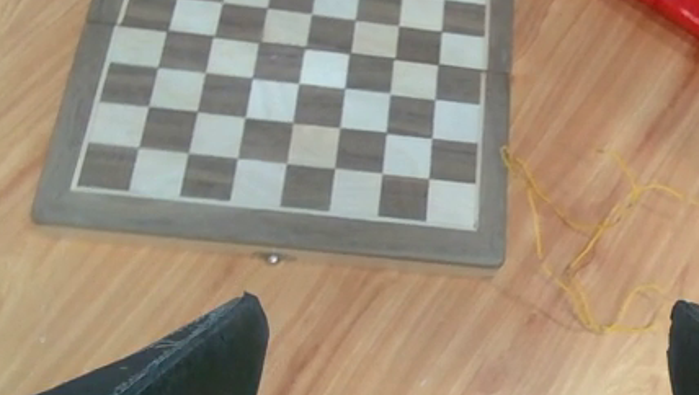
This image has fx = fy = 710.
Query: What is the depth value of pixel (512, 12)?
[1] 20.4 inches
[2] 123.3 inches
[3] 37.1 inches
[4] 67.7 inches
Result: 1
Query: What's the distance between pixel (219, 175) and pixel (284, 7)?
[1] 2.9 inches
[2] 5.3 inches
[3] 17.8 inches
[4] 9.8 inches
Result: 2
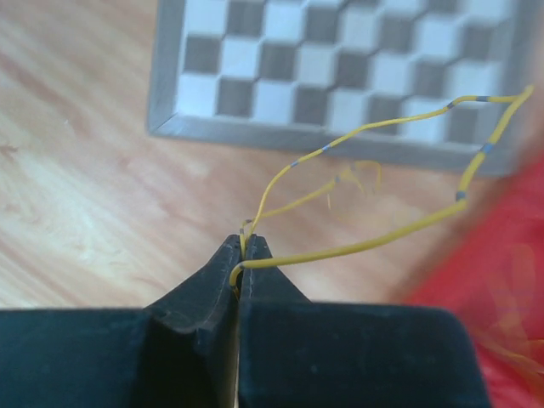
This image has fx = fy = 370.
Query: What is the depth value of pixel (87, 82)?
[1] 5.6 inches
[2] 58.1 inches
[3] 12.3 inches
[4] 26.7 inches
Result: 3
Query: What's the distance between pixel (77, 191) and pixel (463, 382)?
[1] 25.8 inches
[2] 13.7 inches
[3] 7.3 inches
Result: 2
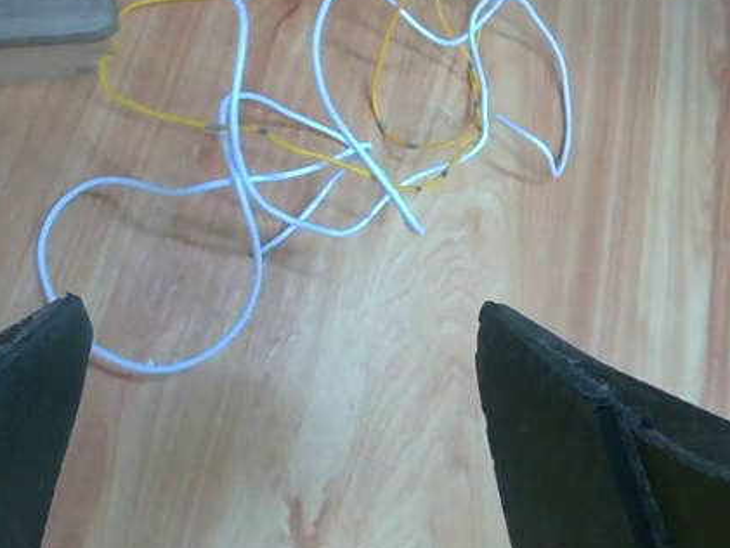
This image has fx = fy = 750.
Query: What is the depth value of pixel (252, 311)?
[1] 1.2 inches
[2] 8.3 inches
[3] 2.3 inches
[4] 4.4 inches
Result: 2
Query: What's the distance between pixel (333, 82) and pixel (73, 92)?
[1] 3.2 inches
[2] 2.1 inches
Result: 1
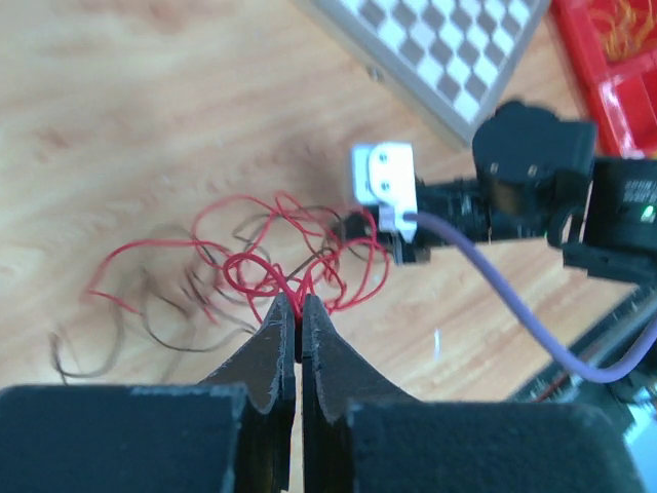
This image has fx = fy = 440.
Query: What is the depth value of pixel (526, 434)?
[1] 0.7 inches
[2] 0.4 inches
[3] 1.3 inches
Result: 3
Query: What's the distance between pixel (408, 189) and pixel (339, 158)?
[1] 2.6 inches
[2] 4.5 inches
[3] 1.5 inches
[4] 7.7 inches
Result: 4
